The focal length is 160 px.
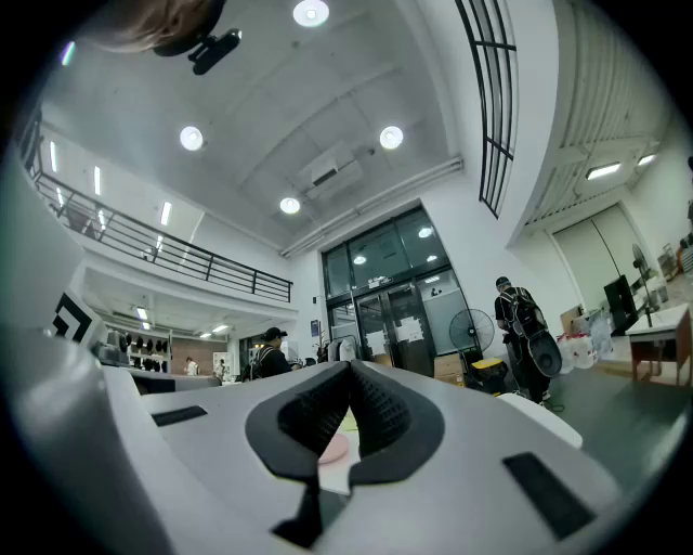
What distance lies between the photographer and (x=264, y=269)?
514.5 cm

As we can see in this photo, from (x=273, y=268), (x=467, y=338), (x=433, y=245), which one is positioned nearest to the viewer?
(x=467, y=338)

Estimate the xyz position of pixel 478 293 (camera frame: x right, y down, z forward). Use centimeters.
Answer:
(265.3, 24.7, 294.7)

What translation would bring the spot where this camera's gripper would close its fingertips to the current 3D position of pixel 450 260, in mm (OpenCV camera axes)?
(2306, -532, 3340)

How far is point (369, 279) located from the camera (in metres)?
4.821

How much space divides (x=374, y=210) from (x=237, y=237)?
14.644ft

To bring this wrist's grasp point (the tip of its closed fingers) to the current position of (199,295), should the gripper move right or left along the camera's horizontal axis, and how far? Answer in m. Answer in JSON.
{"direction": "left", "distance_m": 3.427}

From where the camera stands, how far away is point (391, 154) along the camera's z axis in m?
4.049

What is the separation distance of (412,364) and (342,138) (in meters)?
6.122

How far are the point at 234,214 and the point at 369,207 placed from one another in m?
4.466

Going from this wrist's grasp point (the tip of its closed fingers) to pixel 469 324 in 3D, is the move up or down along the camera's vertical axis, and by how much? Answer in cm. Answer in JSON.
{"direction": "down", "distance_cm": 85.7}

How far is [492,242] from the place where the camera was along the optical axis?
2984 millimetres

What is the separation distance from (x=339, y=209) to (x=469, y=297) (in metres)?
4.637

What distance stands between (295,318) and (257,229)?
3448mm

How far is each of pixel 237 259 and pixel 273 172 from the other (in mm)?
2882

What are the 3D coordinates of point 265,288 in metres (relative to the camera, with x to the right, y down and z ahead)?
(-2.751, 0.241, 4.939)

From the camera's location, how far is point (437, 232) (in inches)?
148.28

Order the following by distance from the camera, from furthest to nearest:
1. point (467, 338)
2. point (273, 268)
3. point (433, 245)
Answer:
point (273, 268) > point (433, 245) > point (467, 338)

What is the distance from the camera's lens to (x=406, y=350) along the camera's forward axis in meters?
3.661

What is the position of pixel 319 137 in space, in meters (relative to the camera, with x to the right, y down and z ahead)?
(-0.851, -3.915, 3.578)

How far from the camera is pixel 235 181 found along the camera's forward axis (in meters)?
4.136

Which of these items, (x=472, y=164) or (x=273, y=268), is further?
(x=273, y=268)

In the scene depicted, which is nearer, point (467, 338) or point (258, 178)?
point (467, 338)

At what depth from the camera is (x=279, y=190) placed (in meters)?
4.814

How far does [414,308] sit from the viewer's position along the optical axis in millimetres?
3849

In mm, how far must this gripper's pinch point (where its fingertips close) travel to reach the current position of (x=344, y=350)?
4141
